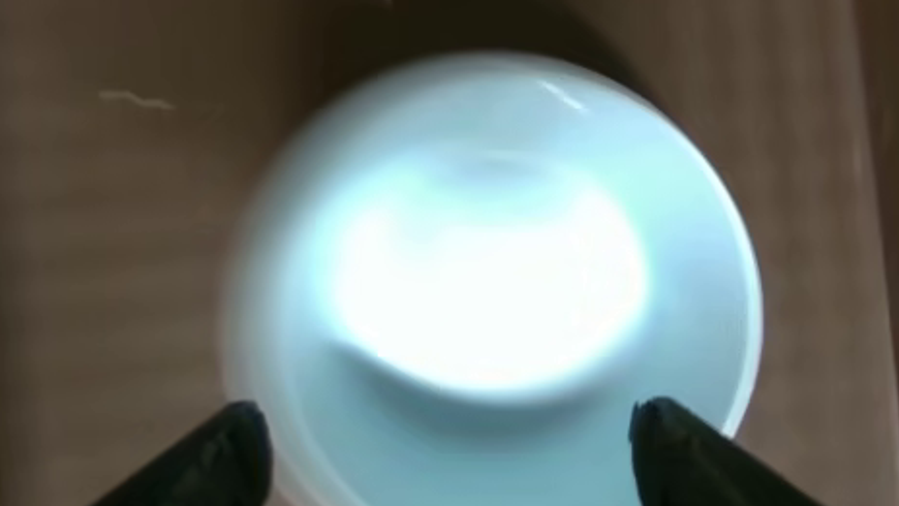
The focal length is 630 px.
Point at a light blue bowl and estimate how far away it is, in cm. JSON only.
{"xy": [493, 284], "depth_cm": 20.3}
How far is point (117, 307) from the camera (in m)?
0.198
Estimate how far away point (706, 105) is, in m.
0.210
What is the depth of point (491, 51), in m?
0.206
